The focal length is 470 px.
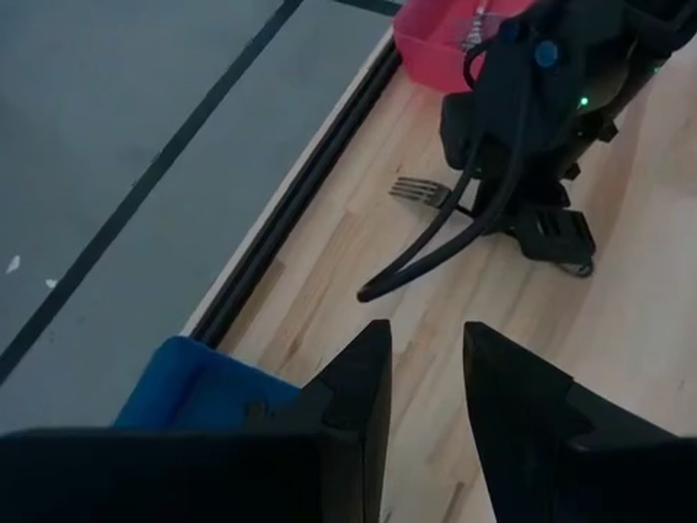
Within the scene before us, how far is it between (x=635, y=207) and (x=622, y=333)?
0.124 m

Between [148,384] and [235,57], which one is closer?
[148,384]

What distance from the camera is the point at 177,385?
0.406 meters

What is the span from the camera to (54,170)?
69.94 inches

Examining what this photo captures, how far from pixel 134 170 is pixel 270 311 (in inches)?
57.70

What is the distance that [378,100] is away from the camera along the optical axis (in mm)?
521

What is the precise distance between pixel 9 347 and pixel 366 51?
4.937ft

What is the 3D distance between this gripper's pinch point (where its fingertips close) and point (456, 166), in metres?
0.242

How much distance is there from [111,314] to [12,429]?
39.1 centimetres

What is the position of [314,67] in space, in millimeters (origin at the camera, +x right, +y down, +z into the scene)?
(-119, -706, 1736)

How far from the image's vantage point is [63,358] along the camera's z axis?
1.456 meters

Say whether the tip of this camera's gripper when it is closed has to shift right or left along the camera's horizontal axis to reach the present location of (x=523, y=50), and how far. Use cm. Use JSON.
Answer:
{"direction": "right", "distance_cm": 7.0}

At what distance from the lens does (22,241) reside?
5.471 ft

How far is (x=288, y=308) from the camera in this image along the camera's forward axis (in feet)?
1.446

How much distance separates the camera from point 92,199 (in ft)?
5.528

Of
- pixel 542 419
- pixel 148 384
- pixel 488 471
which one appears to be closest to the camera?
pixel 542 419

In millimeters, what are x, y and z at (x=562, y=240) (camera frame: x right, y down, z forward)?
(147, -14, 309)

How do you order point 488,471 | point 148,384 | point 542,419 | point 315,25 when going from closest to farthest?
point 542,419 → point 488,471 → point 148,384 → point 315,25

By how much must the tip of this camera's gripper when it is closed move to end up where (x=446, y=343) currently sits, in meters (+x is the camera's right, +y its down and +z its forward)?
(0.064, 0.050, 0.289)

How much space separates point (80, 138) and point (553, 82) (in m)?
1.949

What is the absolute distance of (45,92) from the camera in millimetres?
1958

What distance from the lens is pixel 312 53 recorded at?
1.765 meters

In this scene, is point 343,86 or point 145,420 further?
point 343,86

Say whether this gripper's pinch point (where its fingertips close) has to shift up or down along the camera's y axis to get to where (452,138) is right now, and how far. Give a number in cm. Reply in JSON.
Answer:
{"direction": "up", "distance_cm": 10.6}

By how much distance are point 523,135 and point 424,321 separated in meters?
0.199

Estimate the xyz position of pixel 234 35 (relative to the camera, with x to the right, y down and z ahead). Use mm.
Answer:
(-438, -880, 1885)

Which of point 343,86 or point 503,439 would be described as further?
point 343,86
